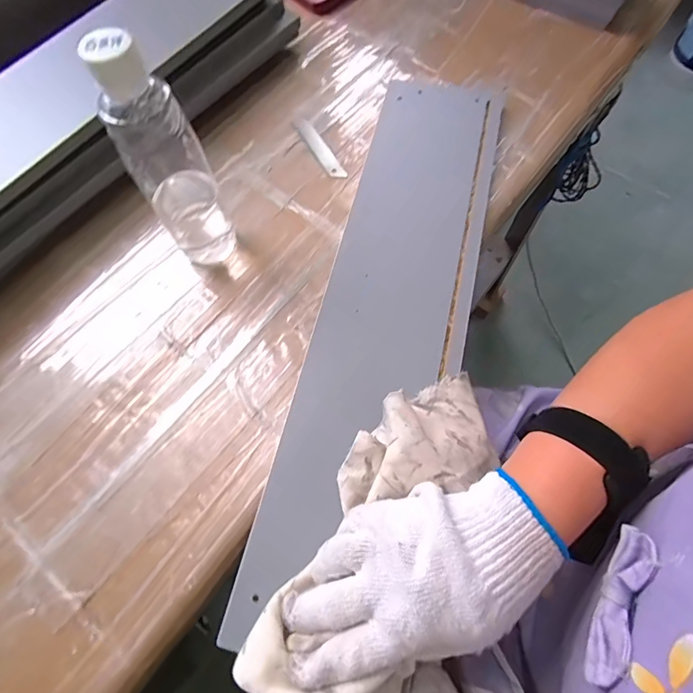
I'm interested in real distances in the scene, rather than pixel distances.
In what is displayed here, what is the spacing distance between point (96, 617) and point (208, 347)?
214 millimetres

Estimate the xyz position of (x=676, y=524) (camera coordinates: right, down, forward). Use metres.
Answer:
(0.163, 0.088, 0.204)

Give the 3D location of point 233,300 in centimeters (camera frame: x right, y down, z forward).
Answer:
(-10.7, -4.3, 39.0)

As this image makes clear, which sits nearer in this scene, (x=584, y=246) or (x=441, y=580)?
(x=441, y=580)

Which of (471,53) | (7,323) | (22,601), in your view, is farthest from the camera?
(471,53)

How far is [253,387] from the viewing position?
13.96 inches

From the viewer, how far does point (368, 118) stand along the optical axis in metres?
0.47

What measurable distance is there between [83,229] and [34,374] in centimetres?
20.4

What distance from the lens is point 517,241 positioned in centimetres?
104.3

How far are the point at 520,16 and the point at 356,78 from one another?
25.0cm

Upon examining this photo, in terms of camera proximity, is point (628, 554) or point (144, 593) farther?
point (144, 593)

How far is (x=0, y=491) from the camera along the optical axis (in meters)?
0.33

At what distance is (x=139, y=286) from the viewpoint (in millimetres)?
398

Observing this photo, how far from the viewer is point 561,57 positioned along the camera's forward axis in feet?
1.66

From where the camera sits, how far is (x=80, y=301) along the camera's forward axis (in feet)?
1.30

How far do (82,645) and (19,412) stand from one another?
0.620 ft

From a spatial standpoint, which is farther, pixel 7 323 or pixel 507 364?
pixel 507 364

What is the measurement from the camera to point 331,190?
435 millimetres

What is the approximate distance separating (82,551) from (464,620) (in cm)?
27.8

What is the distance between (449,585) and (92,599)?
0.26 meters

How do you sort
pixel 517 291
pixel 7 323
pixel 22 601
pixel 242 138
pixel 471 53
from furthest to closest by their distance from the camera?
1. pixel 517 291
2. pixel 471 53
3. pixel 242 138
4. pixel 7 323
5. pixel 22 601

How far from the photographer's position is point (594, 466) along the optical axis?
0.24 metres

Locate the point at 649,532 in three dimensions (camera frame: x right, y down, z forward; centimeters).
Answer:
(16.2, 9.9, 22.0)
